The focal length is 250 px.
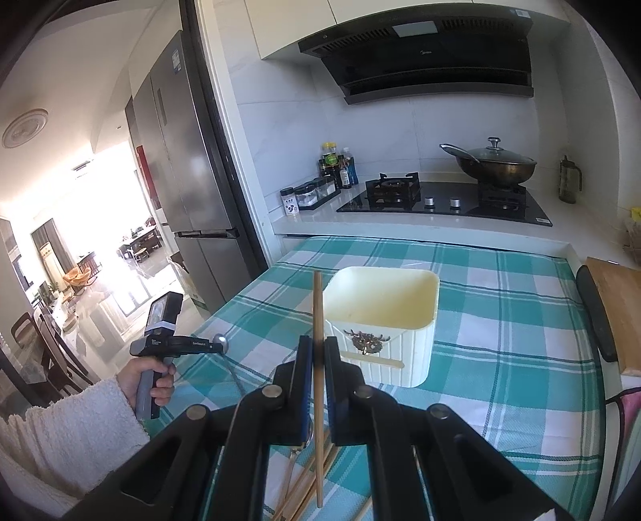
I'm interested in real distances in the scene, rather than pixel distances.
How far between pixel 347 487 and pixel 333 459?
0.04 metres

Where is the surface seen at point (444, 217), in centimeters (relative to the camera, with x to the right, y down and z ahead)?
(37.7, -17.6, 63.9)

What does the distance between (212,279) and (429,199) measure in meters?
1.27

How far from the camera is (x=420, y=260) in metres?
0.58

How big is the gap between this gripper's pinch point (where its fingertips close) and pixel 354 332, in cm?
17.2

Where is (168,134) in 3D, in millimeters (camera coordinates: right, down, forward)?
(-764, -737, 941)

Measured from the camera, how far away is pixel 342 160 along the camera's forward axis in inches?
44.35

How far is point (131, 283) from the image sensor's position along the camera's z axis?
3.80m

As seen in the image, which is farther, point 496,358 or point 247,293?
point 247,293

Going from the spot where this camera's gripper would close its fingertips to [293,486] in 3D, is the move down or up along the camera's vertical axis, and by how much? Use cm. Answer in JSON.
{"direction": "down", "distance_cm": 22.4}

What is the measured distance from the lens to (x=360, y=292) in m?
0.39

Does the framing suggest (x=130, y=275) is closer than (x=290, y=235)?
No

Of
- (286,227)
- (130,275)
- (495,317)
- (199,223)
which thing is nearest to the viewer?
(495,317)

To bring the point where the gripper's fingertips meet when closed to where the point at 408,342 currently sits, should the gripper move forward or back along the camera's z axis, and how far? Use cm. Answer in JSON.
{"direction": "forward", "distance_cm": 13.5}

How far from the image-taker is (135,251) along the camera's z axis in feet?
13.88

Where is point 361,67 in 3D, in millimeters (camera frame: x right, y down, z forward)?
(188, -880, 740)

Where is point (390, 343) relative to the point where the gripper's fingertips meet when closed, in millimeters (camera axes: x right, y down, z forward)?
(87, 42, 148)

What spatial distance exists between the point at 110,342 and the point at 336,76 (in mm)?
3826

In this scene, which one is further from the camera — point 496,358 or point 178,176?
point 178,176

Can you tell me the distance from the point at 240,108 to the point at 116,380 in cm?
91.3

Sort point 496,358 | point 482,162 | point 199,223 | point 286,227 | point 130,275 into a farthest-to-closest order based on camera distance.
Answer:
point 130,275, point 199,223, point 286,227, point 482,162, point 496,358

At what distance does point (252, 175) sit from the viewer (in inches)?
32.89

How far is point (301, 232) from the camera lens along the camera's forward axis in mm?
894

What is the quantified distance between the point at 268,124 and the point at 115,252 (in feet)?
16.25

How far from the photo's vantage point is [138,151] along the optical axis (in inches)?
47.46

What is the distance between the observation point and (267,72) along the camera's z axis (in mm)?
773

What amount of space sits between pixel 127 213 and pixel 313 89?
16.207 feet
